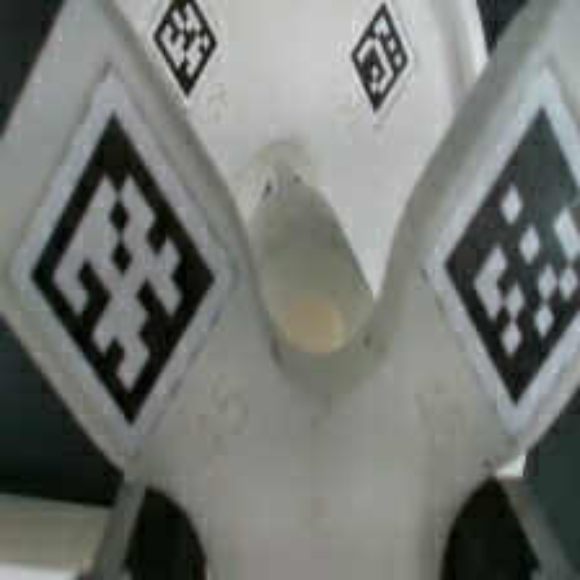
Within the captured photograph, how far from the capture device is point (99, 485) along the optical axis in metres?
0.217

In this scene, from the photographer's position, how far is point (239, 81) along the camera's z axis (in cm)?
18.6

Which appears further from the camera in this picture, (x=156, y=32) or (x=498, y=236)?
(x=156, y=32)

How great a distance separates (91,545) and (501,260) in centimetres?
21.0

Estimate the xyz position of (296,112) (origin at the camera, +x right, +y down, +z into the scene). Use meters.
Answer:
(0.001, -0.045, 0.191)

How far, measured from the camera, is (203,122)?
187 mm

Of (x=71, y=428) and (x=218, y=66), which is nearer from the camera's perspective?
(x=218, y=66)

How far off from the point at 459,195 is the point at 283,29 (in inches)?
5.41

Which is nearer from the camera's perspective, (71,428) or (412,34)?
(412,34)

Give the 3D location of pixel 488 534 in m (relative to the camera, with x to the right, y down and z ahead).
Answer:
(0.033, 0.024, 0.071)

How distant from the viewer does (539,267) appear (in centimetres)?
6.5

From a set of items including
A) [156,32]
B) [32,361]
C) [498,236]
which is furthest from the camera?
[32,361]

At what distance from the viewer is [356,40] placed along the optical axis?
0.615ft

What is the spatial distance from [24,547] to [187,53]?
0.155 metres

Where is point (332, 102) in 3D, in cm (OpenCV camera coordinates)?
(1.8, -4.8, 19.2)

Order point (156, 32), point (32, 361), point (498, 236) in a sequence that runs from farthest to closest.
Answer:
point (32, 361) → point (156, 32) → point (498, 236)

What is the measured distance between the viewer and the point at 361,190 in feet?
0.659

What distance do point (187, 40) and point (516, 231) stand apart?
0.501 feet

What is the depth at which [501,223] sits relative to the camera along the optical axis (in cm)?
6.3

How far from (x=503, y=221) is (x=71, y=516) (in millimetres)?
222

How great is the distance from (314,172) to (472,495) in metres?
0.133

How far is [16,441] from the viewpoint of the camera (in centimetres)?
20.7

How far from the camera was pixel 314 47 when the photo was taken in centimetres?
18.6
